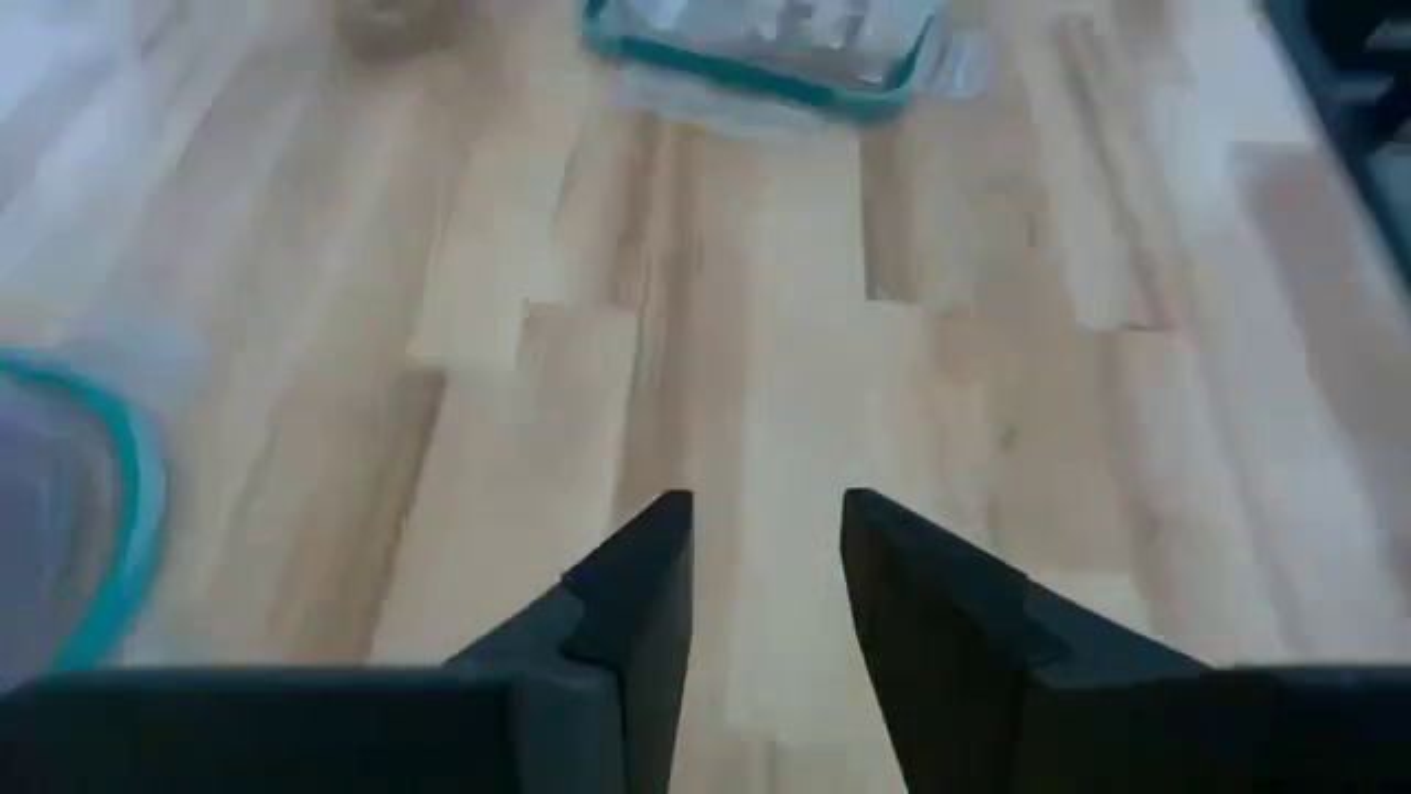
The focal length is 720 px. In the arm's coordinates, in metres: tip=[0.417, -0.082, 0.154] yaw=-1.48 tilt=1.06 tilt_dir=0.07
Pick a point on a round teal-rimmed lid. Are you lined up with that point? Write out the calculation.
Round teal-rimmed lid: at (139, 470)
Where the gripper would land if it went straight down: (727, 760)
Offset right in the picture ~ -0.198 m
Offset up in the picture ~ 0.081 m
Picture right, in the arm's axes = (cos(yaw), sin(yaw)) = (cos(-1.48), sin(-1.48)) = (0.091, -0.996)
Picture up, in the arm's axes = (-sin(yaw), cos(yaw)) = (0.996, 0.091)
Move = offset right * picture right + offset up * picture up = -0.198 * (0.091, -0.996) + 0.081 * (0.996, 0.091) = (0.063, 0.205) m
Goal = tip + move = (0.417, -0.082) + (0.063, 0.205) = (0.480, 0.123) m
Distance to move = sqrt(0.063**2 + 0.205**2) = 0.214 m
Lined up (within 0.02 m)? 0.214 >= 0.02, so no
